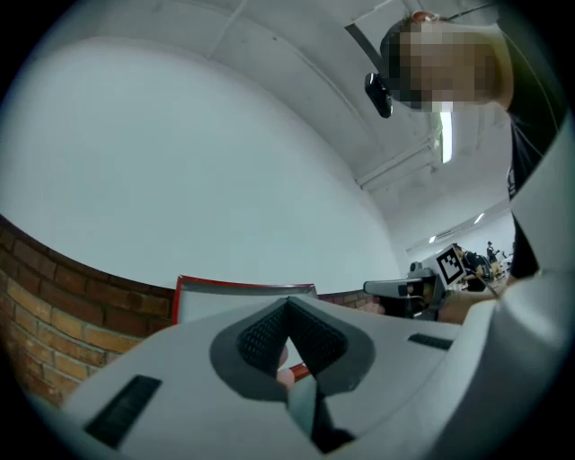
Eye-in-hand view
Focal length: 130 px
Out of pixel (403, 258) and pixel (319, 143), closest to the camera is pixel (319, 143).
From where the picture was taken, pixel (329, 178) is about 40 inches away.
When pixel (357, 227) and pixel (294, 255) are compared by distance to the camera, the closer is pixel (294, 255).
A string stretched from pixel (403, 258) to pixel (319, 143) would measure 118 inches.
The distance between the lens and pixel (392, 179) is 84 inches.
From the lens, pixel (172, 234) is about 9 inches away.
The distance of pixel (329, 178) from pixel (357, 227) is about 18 inches.
